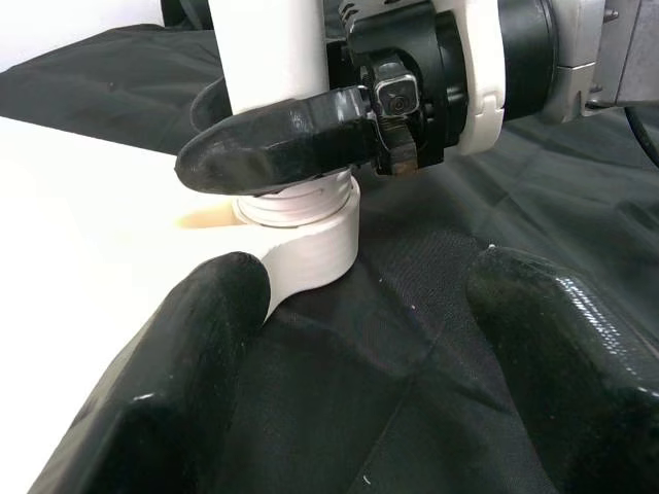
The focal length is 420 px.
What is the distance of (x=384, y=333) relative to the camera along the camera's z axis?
0.175 meters

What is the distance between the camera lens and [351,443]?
14.1 cm

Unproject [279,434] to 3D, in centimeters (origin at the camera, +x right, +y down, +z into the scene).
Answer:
(-1.9, 6.6, 14.5)

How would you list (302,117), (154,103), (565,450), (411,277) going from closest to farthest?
(565,450) → (302,117) → (411,277) → (154,103)

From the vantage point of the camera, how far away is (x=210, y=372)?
0.065 meters

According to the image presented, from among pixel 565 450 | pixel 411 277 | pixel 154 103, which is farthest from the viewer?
pixel 154 103

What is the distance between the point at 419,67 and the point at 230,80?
6.0 centimetres

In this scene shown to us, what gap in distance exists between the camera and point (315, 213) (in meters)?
0.161

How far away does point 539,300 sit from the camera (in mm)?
72

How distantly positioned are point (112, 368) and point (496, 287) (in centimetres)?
7.1

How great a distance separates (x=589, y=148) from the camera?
0.276 m

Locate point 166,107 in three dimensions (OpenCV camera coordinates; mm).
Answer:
(-131, -108, 322)

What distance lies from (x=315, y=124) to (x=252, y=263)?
0.154 ft

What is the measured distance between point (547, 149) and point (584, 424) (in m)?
0.258

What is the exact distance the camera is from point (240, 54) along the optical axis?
12.5cm

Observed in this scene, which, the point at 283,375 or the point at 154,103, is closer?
the point at 283,375

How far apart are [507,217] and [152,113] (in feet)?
0.867

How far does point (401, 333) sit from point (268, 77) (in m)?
0.111

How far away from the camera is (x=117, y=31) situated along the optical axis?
19.04 inches

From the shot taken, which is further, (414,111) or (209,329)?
(414,111)

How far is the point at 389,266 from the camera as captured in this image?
203 millimetres

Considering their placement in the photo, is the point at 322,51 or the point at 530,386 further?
the point at 322,51

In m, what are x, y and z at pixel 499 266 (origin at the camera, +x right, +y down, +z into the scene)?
(0.035, 0.004, 0.087)
